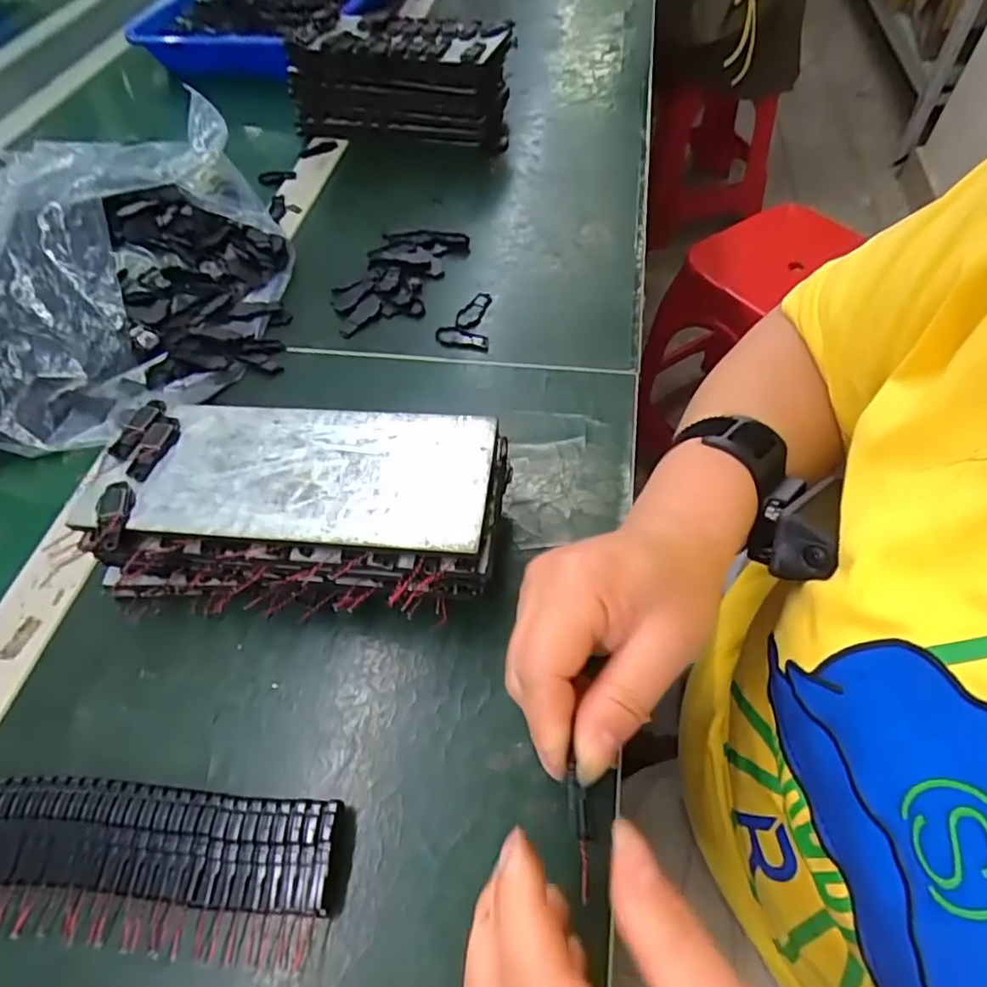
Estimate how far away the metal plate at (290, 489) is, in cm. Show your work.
Opposite edges: (133, 486), (485, 510)
Real size: about 17.3 cm
Apparent size = sqrt((485 - 133)^2 + (510 - 486)^2) = 353 px
Focal length: about 600 px
Distance from the camera = focal length * real size / apparent size = 600 * 17.3 / 353 = 29.4 cm
